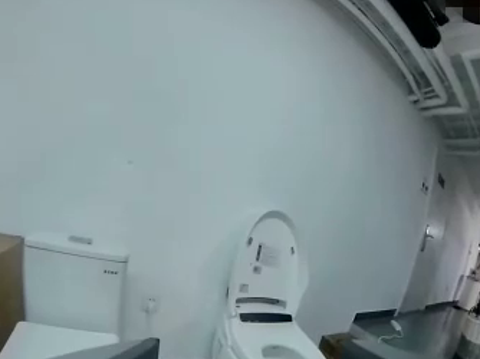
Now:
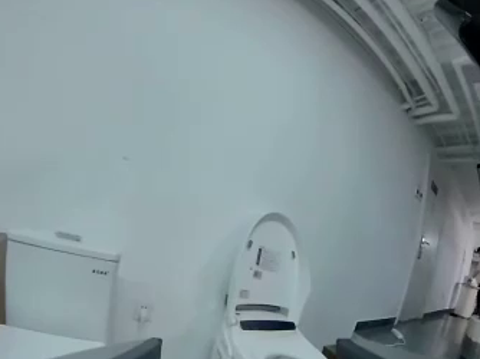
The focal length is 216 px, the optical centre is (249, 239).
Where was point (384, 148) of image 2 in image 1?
[389, 142]
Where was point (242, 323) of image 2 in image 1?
[241, 316]
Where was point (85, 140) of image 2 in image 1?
[91, 145]
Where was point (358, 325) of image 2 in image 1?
[357, 316]
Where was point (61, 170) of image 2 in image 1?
[69, 175]
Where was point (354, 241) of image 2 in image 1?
[355, 236]
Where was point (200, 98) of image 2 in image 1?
[201, 99]
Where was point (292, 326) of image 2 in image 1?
[289, 319]
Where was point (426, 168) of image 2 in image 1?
[433, 161]
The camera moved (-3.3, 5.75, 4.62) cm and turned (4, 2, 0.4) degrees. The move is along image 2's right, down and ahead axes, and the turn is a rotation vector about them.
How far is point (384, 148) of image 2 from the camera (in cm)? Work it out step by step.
In image 1: (389, 142)
Lens distortion: too large to triangulate
Depth by eye ≈ 156.9 cm
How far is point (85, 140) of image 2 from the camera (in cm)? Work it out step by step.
In image 1: (91, 145)
Lens distortion: too large to triangulate
Depth by eye ≈ 65.8 cm
